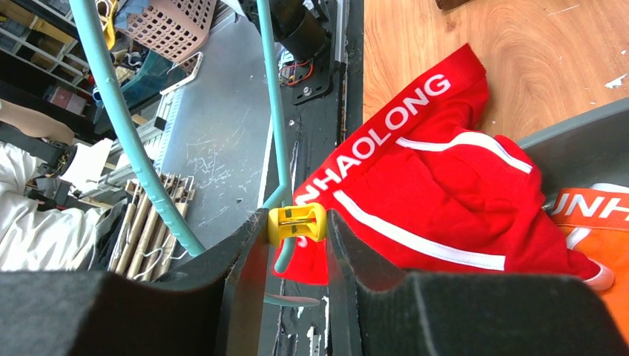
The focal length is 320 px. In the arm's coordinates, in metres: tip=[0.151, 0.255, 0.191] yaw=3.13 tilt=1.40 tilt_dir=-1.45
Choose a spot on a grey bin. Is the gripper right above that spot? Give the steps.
Grey bin: at (577, 150)
Going straight down, the gripper lands at: (427, 278)
Offset right in the image ~ 0.127 m
Offset up in the image ~ 0.063 m
Image right, in the arm's axes = (cos(yaw), sin(yaw)) = (cos(3.13), sin(3.13)) = (-1.000, 0.012)
Image up, in the arm's axes = (-sin(yaw), cos(yaw)) = (-0.012, -1.000)
Move = offset right * image right + offset up * image up = 0.127 * (-1.000, 0.012) + 0.063 * (-0.012, -1.000) = (-0.128, -0.061) m
Target = tip + move = (0.151, 0.255) + (-0.128, -0.061) = (0.023, 0.194) m
Distance to move = sqrt((-0.128)**2 + (-0.061)**2) = 0.142 m
Lined up (within 0.02 m)? 0.142 >= 0.02, so no
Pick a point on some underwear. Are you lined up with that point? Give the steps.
Underwear: at (429, 185)
Going straight down, the gripper lands at: (427, 278)
Offset right in the image ~ 0.036 m
Offset up in the image ~ 0.048 m
Image right, in the arm's axes = (cos(yaw), sin(yaw)) = (cos(3.13), sin(3.13)) = (-1.000, 0.012)
Image up, in the arm's axes = (-sin(yaw), cos(yaw)) = (-0.012, -1.000)
Move = offset right * image right + offset up * image up = 0.036 * (-1.000, 0.012) + 0.048 * (-0.012, -1.000) = (-0.037, -0.048) m
Target = tip + move = (0.151, 0.255) + (-0.037, -0.048) = (0.114, 0.207) m
Distance to move = sqrt((-0.037)**2 + (-0.048)**2) = 0.061 m
Lined up (within 0.02 m)? 0.061 >= 0.02, so no
